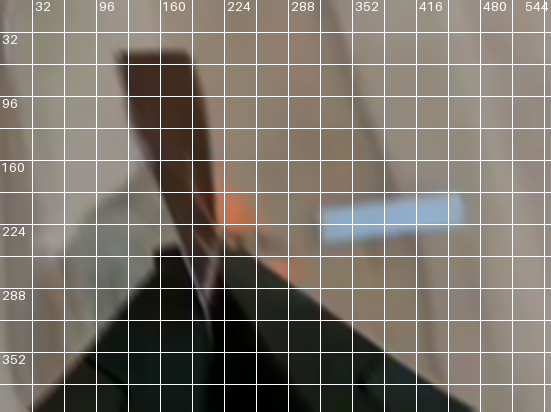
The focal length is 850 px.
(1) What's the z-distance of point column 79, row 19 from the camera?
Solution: Roughly 24.1 centimeters from the viewpoint.
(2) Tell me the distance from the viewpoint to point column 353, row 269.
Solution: Roughly 24.6 centimeters.
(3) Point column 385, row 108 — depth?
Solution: It's roughly 24.9 centimeters from the lens.
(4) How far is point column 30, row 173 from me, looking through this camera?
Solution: It's 23.7 centimeters away.
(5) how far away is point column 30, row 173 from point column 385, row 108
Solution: approx 10.3 centimeters
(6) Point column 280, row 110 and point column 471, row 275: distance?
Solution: About 7.0 centimeters apart.
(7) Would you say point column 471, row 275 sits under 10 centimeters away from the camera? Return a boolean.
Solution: False
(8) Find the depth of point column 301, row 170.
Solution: About 24.6 centimeters from the camera.
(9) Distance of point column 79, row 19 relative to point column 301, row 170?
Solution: That's roughly 7.7 centimeters.
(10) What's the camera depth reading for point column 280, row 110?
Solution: Estimated at 24.6 centimeters.
